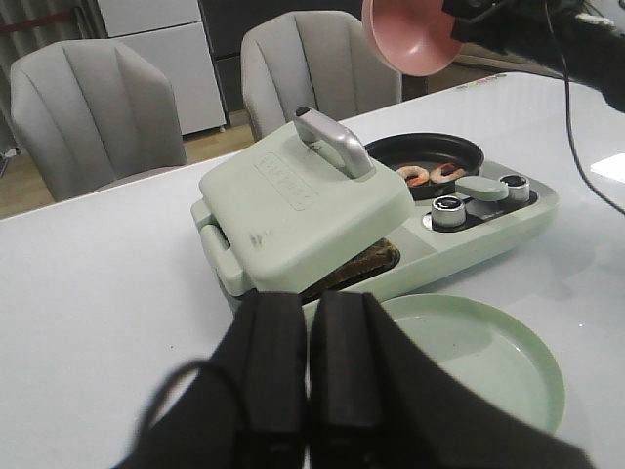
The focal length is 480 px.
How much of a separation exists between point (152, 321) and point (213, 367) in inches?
18.50

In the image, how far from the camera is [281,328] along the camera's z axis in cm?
9.7

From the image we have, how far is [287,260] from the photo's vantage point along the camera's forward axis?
0.401m

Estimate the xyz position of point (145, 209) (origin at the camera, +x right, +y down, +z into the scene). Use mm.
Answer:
(-264, -5, 759)

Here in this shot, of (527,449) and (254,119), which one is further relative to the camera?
(254,119)

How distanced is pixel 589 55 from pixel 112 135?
1.521 m

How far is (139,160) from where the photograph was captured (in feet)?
5.540

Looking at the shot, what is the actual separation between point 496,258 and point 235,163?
31.7 centimetres

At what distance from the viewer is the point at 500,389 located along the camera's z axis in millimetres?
378

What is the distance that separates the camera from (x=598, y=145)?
0.734 m

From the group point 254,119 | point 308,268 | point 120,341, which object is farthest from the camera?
point 254,119

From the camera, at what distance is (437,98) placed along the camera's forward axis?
1.043m

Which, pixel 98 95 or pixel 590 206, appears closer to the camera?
pixel 590 206

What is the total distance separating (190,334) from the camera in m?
0.492

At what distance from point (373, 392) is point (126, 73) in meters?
1.690

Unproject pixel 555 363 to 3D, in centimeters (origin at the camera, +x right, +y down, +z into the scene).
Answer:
(18.5, 11.6, 37.0)

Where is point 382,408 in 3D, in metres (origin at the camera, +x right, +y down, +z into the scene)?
(0.011, 0.032, 0.080)

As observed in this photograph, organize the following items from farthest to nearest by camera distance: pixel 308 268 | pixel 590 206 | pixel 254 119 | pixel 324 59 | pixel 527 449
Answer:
1. pixel 324 59
2. pixel 254 119
3. pixel 590 206
4. pixel 308 268
5. pixel 527 449

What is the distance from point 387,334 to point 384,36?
1.644 ft

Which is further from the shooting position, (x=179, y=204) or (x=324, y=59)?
(x=324, y=59)

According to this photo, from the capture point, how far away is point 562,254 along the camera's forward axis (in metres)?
0.520

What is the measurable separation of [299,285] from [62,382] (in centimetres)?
25.2

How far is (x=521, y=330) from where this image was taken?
408 mm
